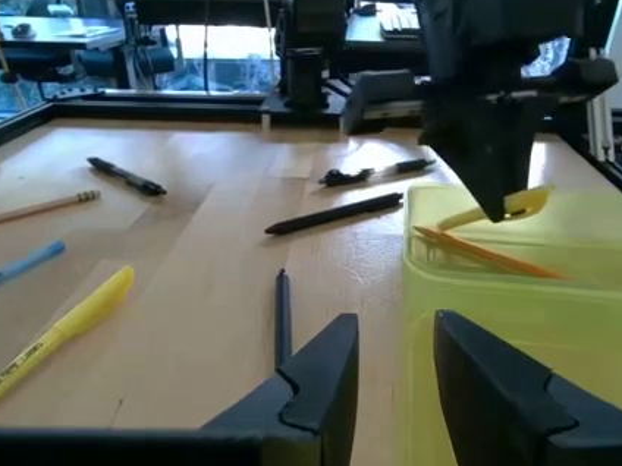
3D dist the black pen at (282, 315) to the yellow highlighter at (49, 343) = 0.135 meters
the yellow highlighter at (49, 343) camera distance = 0.277 meters
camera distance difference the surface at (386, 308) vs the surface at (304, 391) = 0.251 meters
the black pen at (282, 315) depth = 0.302 meters
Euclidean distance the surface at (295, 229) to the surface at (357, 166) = 0.169 meters
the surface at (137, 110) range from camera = 0.711 meters
